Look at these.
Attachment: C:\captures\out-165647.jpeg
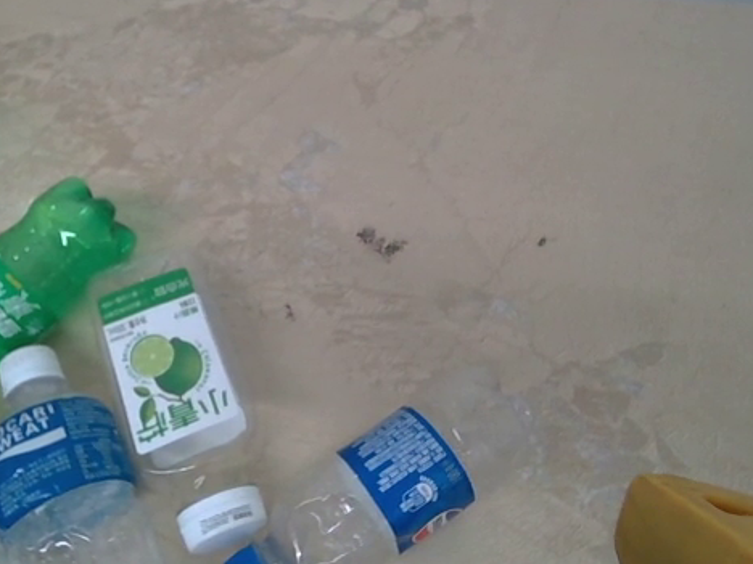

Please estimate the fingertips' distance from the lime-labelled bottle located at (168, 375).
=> 23.5 centimeters.
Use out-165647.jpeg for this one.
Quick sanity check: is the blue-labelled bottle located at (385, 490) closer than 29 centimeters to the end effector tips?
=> Yes.
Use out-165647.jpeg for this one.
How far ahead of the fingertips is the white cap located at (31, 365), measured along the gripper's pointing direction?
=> 19.7 centimeters.
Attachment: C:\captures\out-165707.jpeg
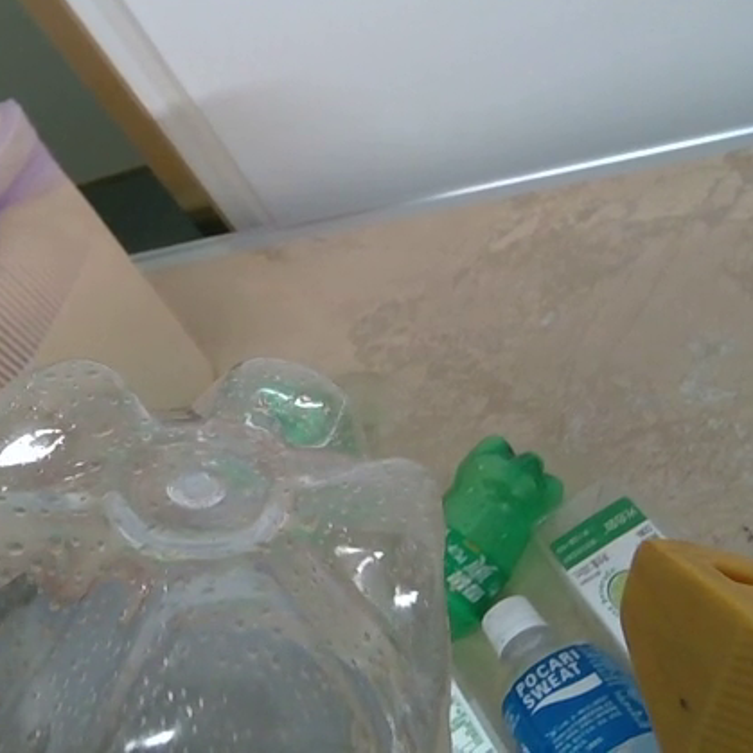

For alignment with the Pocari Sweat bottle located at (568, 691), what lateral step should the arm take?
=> 12.6 centimeters right.
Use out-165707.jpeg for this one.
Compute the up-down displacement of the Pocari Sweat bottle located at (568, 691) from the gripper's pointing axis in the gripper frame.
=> 22.9 centimeters down.
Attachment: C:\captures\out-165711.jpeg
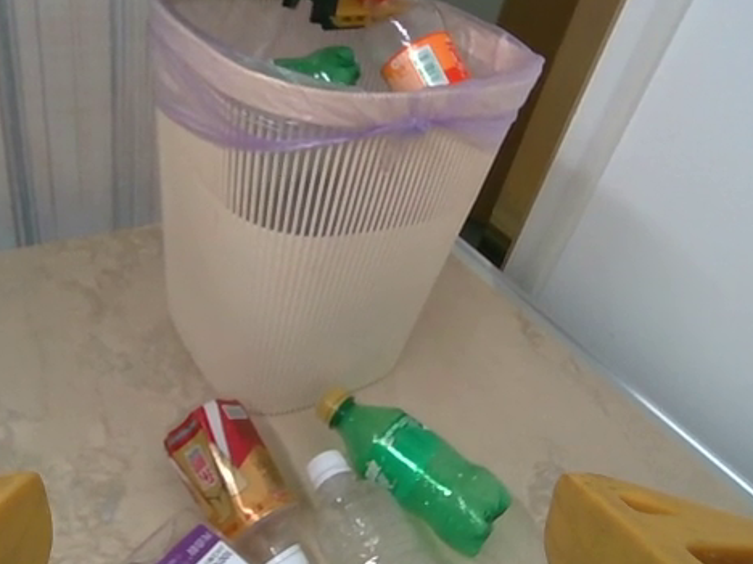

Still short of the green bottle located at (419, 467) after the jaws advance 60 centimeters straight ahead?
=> No.
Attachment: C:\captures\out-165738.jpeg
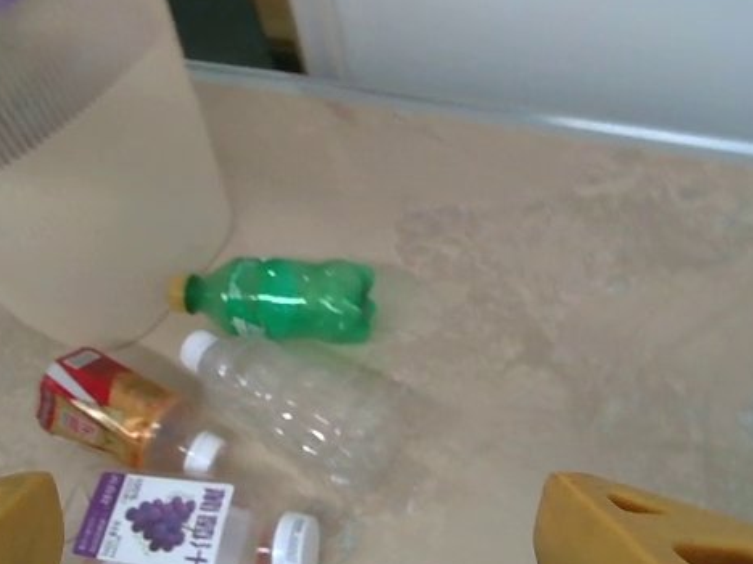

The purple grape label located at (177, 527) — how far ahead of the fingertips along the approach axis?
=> 19.4 centimeters.
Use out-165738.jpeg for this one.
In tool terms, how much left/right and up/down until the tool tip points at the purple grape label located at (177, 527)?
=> 7.1 centimeters left; 22.7 centimeters down.
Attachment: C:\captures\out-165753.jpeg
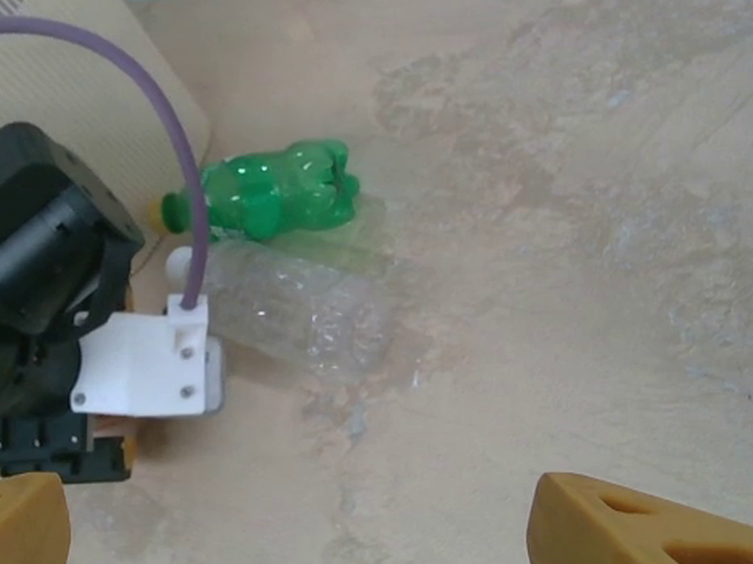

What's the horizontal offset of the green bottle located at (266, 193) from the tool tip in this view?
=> 2.3 centimeters left.
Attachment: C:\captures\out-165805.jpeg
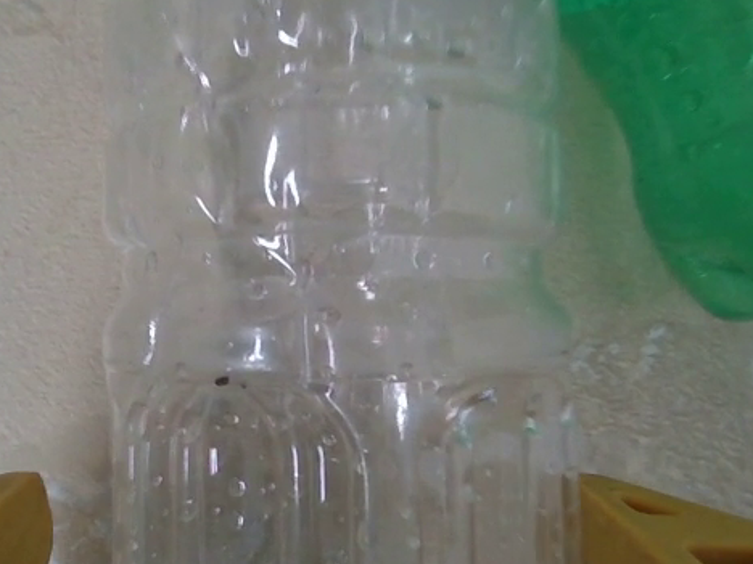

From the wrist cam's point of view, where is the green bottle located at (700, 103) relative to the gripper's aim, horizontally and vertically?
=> 6.4 centimeters right; 5.1 centimeters up.
